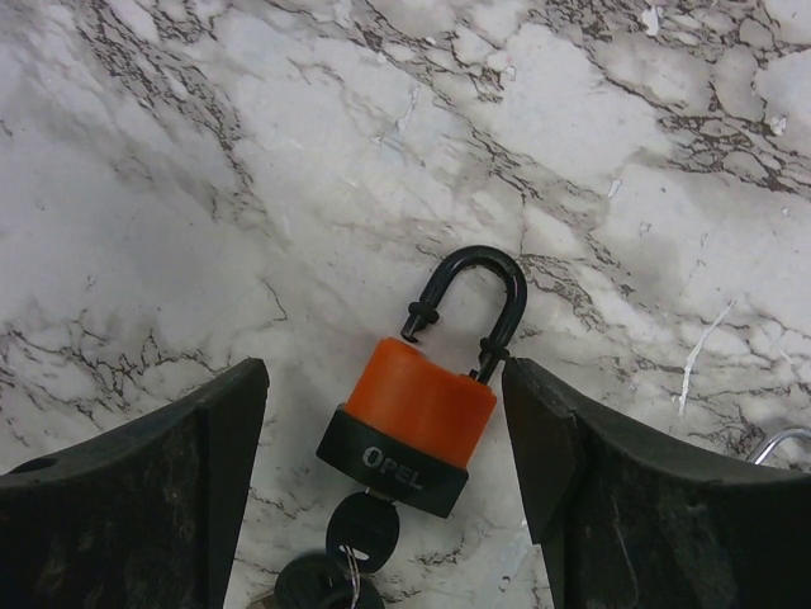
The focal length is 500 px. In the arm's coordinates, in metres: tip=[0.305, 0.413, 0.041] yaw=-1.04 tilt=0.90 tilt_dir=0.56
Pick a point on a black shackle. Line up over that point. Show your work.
Black shackle: pixel (472, 256)
Where the gripper would land: (385, 367)
Gap right in the picture ≈ 0.027 m
Gap up in the picture ≈ 0.035 m
Picture right, in the arm's axes = (cos(yaw), sin(yaw)) = (cos(-1.04), sin(-1.04)) = (0.506, -0.862)
Picture up, in the arm's axes = (-sin(yaw), cos(yaw)) = (0.862, 0.506)
Move = gap right × picture right + gap up × picture up = 0.027 × (0.506, -0.862) + 0.035 × (0.862, 0.506) = (0.044, -0.006) m
New position = tip + move = (0.305, 0.413) + (0.044, -0.006) = (0.349, 0.407) m
Length of the move = √(0.044² + (-0.006)²) = 0.044 m
Already lined up (within 0.02 m)? 0.044 ≥ 0.02, so no
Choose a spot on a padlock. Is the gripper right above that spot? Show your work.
Padlock: pixel (403, 437)
Where the gripper would land: (385, 367)
Gap right in the picture ≈ 0.006 m
Gap up in the picture ≈ -0.020 m
Picture right, in the arm's axes = (cos(yaw), sin(yaw)) = (cos(-1.04), sin(-1.04)) = (0.506, -0.862)
Picture up, in the arm's axes = (-sin(yaw), cos(yaw)) = (0.862, 0.506)
Move = gap right × picture right + gap up × picture up = 0.006 × (0.506, -0.862) + (-0.020) × (0.862, 0.506) = (-0.014, -0.015) m
New position = tip + move = (0.305, 0.413) + (-0.014, -0.015) = (0.291, 0.398) m
Length of the move = √((-0.014)² + (-0.015)²) = 0.021 m
Lined up (within 0.02 m)? 0.021 ≥ 0.02, so no
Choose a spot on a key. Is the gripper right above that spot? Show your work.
Key: pixel (364, 523)
Where the gripper would land: (385, 367)
Gap right in the picture ≈ -0.007 m
Gap up in the picture ≈ -0.049 m
Picture right, in the arm's axes = (cos(yaw), sin(yaw)) = (cos(-1.04), sin(-1.04)) = (0.506, -0.862)
Picture up, in the arm's axes = (-sin(yaw), cos(yaw)) = (0.862, 0.506)
Move = gap right × picture right + gap up × picture up = -0.007 × (0.506, -0.862) + (-0.049) × (0.862, 0.506) = (-0.046, -0.019) m
New position = tip + move = (0.305, 0.413) + (-0.046, -0.019) = (0.259, 0.394) m
Length of the move = √((-0.046)² + (-0.019)²) = 0.050 m
Lined up (within 0.02 m)? 0.050 ≥ 0.02, so no
